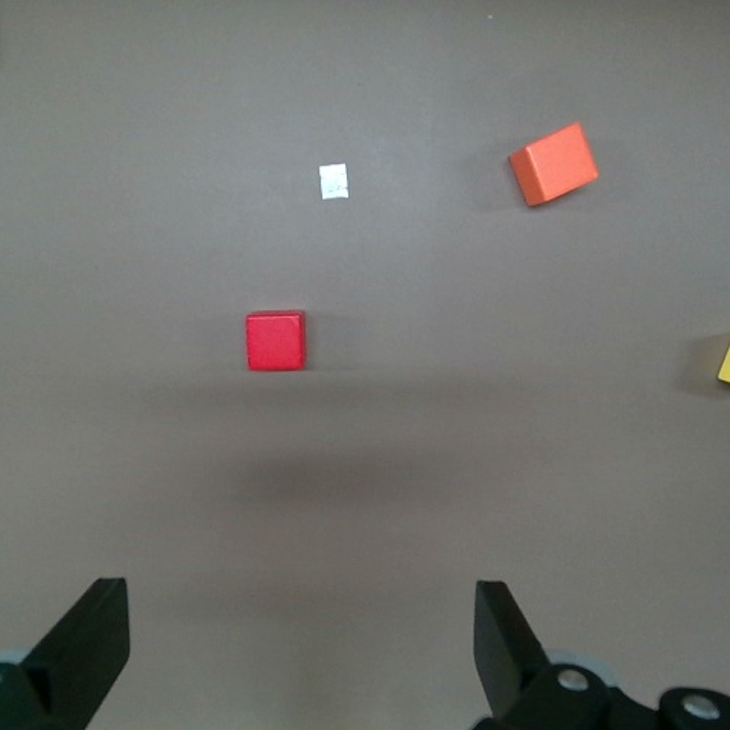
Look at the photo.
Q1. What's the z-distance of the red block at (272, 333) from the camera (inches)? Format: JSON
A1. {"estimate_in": 20.7}

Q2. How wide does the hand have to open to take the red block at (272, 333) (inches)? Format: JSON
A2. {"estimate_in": 2.0}

